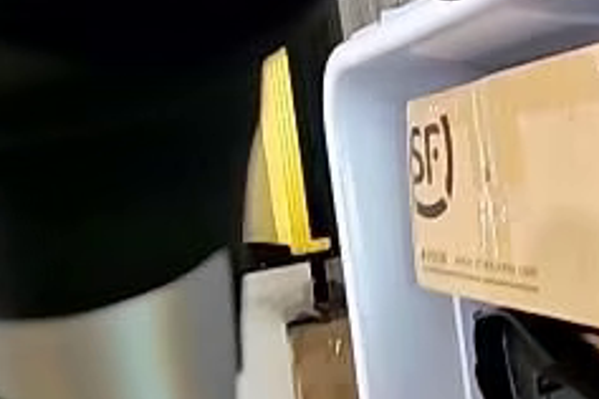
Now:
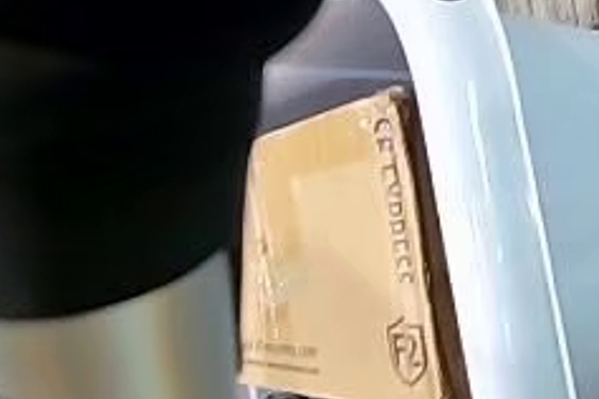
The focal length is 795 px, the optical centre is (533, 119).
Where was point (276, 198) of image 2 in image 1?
[502, 132]
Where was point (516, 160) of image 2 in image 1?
out of view
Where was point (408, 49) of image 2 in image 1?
out of view
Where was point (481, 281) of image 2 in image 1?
out of view
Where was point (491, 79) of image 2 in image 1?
out of view
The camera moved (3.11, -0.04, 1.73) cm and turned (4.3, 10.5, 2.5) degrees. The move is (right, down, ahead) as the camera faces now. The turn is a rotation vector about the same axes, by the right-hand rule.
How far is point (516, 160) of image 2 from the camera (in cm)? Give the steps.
Match in image 1: out of view, so can't triangulate
Depth ≈ 20.6 cm
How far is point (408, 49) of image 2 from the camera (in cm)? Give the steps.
Match in image 1: out of view, so can't triangulate
Depth ≈ 21.0 cm
